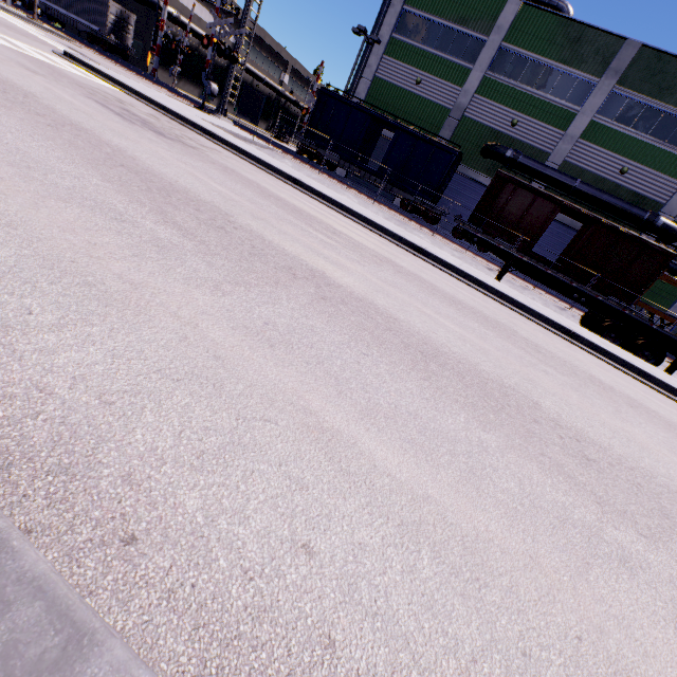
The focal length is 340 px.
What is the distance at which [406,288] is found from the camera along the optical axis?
20.7 ft

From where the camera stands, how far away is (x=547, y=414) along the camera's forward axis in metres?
4.01

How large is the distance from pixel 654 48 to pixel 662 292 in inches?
749

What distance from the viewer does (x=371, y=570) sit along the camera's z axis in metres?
1.47

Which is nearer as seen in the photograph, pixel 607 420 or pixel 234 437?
pixel 234 437

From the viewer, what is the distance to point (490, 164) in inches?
1021

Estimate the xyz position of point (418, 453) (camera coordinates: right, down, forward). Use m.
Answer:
(0.54, 0.78, 2.30)

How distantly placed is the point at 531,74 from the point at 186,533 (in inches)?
1290

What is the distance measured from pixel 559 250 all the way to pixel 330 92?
67.5ft

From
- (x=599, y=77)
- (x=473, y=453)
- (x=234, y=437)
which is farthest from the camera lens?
(x=599, y=77)

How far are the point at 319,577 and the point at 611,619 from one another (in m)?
1.72

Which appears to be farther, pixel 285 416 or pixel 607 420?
pixel 607 420

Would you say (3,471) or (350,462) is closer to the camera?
(3,471)

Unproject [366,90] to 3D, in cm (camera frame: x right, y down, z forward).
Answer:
(230, -2037, 2780)

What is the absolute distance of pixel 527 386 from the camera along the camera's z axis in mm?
4551

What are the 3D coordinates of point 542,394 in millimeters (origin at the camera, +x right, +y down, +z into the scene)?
(2745, 749, 4562)

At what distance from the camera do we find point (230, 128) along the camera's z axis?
19516mm

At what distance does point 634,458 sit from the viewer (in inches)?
159

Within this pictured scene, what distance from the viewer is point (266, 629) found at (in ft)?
3.74

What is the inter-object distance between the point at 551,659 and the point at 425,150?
26.1 meters

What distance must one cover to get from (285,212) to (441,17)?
93.5ft

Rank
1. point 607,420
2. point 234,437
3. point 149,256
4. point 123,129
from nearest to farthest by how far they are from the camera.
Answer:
point 234,437
point 149,256
point 607,420
point 123,129

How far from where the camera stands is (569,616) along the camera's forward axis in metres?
1.73
